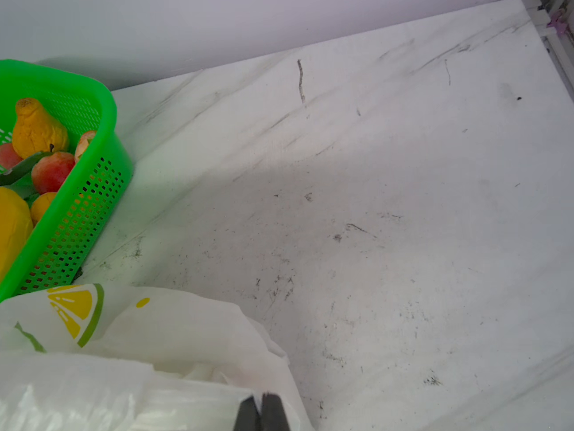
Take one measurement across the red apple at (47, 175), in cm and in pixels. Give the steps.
Real span ≈ 5.6 cm
Edges: (37, 191), (64, 152)
Span in pixels = √((64 − 37)² + (191 − 152)²) = 47 px
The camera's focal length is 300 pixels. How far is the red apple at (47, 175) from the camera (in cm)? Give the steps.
Distance = focal length × real span ÷ span in pixels = 300 × 5.6 ÷ 47 = 35.7 cm
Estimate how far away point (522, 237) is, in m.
0.278
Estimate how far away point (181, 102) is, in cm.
42.6
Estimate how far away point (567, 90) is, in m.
0.321
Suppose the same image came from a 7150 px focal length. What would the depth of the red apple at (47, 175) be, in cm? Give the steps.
Distance = focal length × real span ÷ span in pixels = 7150 × 5.6 ÷ 47 = 851.9 cm
